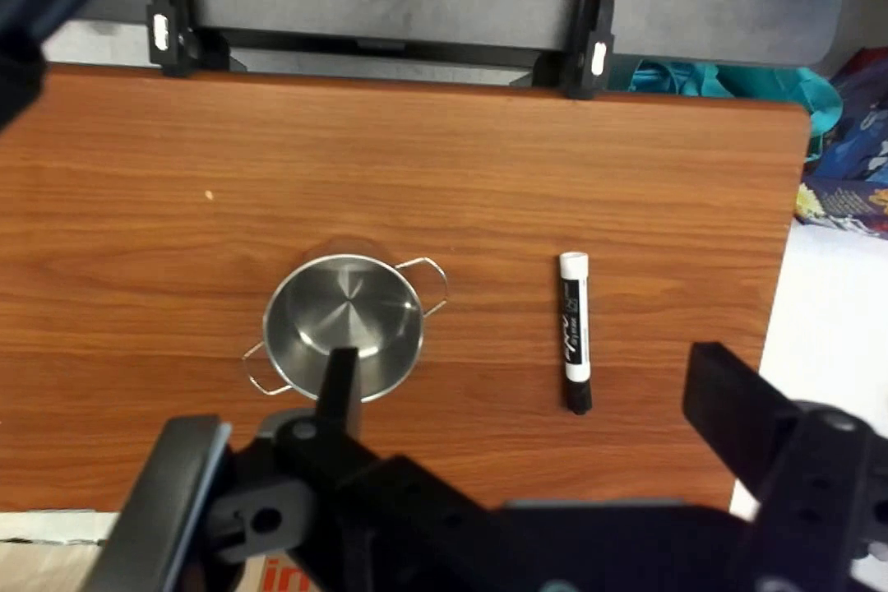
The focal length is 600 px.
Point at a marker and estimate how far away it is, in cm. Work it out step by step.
Location: (575, 328)
Edge pixels: (572, 251), (577, 414)
Size in pixels = sqrt((577 - 572)^2 + (414 - 251)^2) = 163 px
Real size ≈ 12.5 cm
Depth = focal length * real size / size in pixels = 600 * 12.5 / 163 = 46.0 cm
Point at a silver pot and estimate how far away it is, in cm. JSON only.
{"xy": [339, 312], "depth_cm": 43.2}
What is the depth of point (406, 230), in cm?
42.0
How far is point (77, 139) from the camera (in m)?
0.392
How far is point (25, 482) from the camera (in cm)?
44.9
